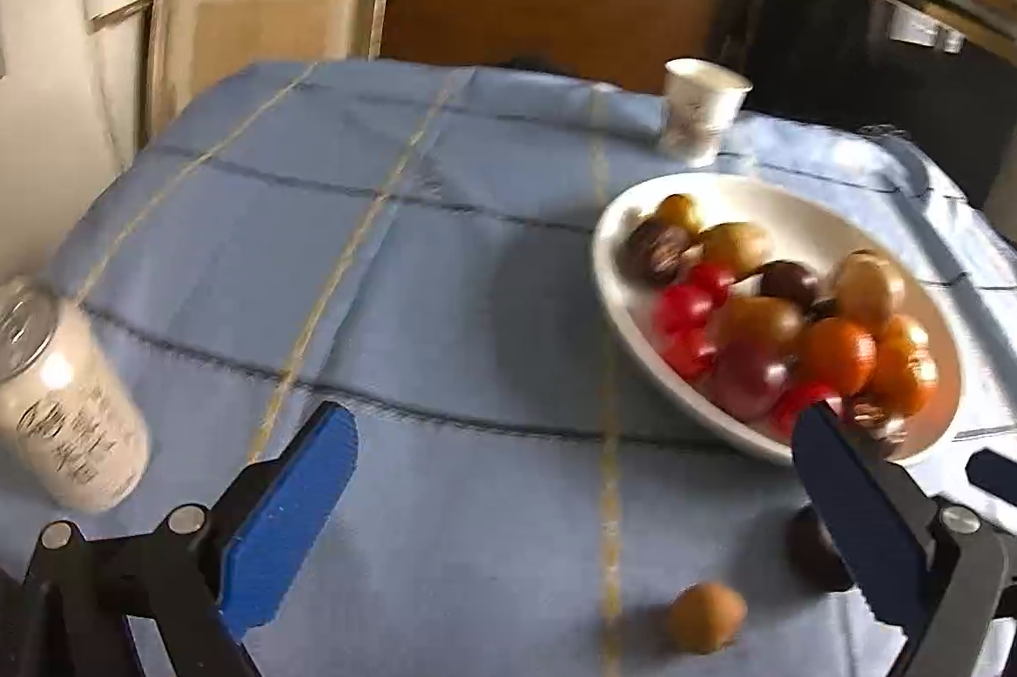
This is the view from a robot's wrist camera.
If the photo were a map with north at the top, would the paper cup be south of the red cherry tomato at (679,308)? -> no
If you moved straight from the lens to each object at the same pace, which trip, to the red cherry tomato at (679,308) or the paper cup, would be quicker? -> the red cherry tomato
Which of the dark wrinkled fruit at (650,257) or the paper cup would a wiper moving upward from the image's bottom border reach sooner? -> the dark wrinkled fruit
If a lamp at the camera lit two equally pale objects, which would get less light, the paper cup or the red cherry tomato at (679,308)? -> the paper cup
